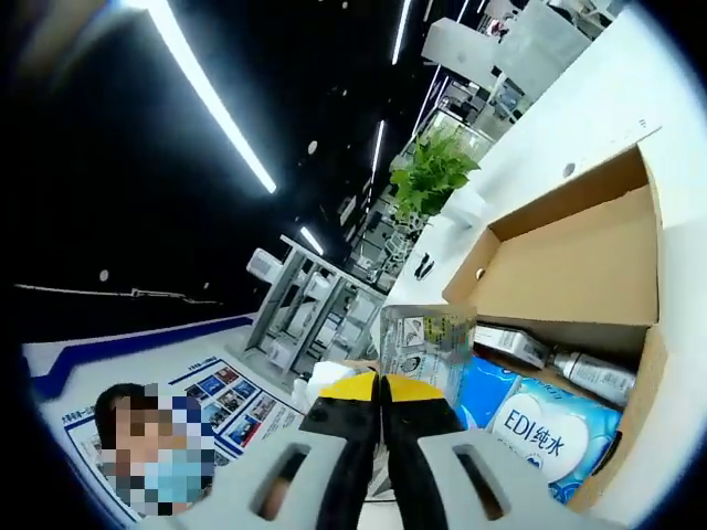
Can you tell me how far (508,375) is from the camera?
20.1cm

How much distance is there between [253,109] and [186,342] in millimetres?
2385

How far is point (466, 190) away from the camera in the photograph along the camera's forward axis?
724 mm

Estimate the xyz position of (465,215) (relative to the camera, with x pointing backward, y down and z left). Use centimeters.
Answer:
(-75.5, -18.6, -32.5)

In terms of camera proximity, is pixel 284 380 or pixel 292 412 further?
pixel 284 380

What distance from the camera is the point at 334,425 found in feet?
0.22

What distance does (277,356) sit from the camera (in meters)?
2.25

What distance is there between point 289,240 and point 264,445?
2.50m

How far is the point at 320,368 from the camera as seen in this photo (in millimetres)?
302

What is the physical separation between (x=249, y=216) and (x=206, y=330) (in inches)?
61.00

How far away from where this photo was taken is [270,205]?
2.99 metres

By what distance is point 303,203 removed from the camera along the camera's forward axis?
378.9cm

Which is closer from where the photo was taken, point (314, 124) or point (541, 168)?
point (541, 168)

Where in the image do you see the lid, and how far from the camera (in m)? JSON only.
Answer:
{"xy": [563, 265], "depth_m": 0.173}

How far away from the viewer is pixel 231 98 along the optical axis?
134.0cm

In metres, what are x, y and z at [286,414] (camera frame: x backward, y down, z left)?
(-1.688, 1.313, 0.777)

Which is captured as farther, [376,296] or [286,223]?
[286,223]

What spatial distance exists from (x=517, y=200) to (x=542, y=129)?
0.928 feet

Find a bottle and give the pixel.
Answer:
(583, 372)
